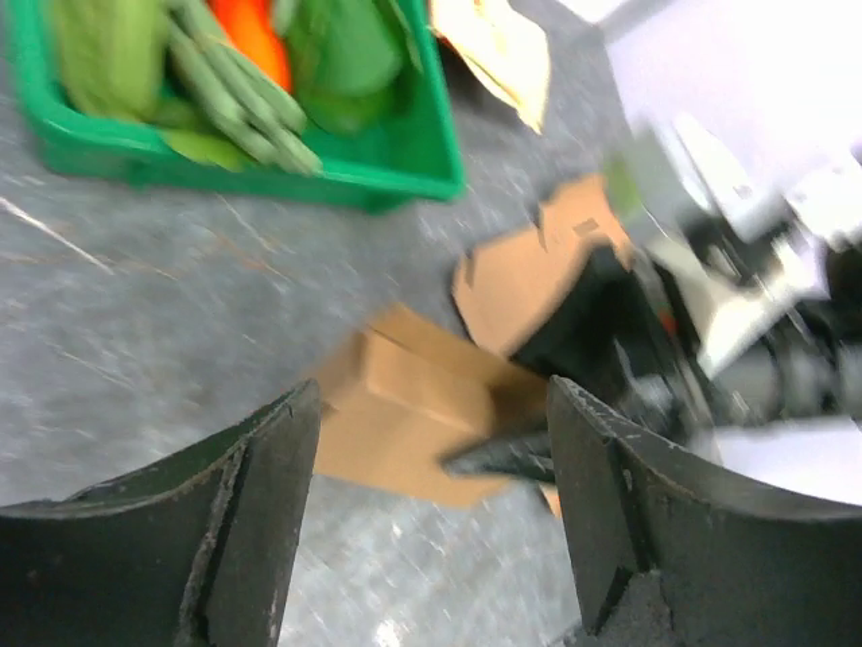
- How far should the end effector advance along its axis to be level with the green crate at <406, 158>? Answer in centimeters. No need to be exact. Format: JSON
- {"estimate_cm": 26}
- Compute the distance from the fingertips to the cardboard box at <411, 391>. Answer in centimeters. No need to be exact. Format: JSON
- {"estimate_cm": 7}
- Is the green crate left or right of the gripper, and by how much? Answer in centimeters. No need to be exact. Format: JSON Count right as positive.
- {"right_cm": -2}
